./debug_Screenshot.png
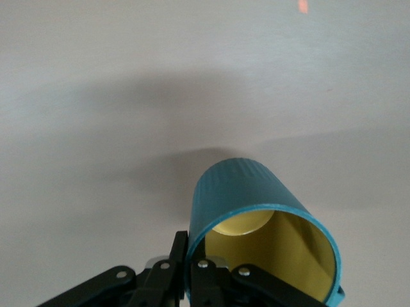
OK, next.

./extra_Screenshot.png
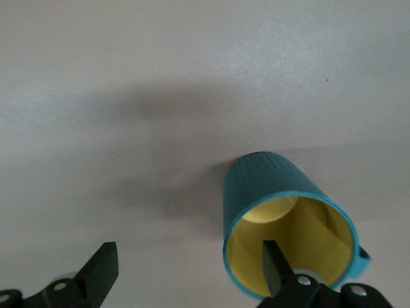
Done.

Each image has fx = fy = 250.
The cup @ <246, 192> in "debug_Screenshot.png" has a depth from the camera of one hundred forty-nine millimetres.
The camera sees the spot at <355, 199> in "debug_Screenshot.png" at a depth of two hundred sixty-nine millimetres.
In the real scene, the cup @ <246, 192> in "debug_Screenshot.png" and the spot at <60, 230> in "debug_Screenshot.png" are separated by two hundred sixty-one millimetres, point to point.
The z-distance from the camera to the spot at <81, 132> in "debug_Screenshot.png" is two hundred fifty-nine millimetres.
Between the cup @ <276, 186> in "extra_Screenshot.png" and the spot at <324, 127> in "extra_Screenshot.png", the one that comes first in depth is the cup @ <276, 186> in "extra_Screenshot.png".
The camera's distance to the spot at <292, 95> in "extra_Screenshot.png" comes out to two hundred thirteen millimetres.
